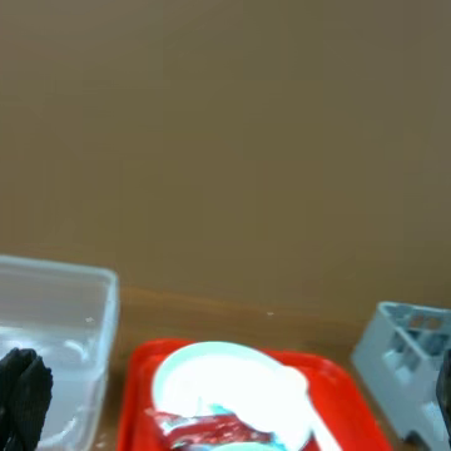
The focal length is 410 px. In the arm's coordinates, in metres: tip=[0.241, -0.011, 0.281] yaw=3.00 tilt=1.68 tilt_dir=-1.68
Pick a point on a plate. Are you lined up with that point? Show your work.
Plate: at (231, 381)
Spot straight below the gripper: below the picture
Error right in the picture ~ 0.058 m
Error up in the picture ~ 0.338 m
Picture right, in the arm's axes = (cos(yaw), sin(yaw)) = (cos(3.00), sin(3.00)) = (-0.990, 0.141)
Picture up, in the arm's axes = (-sin(yaw), cos(yaw)) = (-0.141, -0.990)
Move = error right * picture right + error up * picture up = 0.058 * (-0.990, 0.141) + 0.338 * (-0.141, -0.990) = (-0.105, -0.326) m
Target = tip + move = (0.241, -0.011) + (-0.105, -0.326) = (0.136, -0.337) m
Length of the move = sqrt((-0.105)**2 + (-0.326)**2) = 0.342 m
Lined up (within 0.02 m)? 0.342 >= 0.02, so no
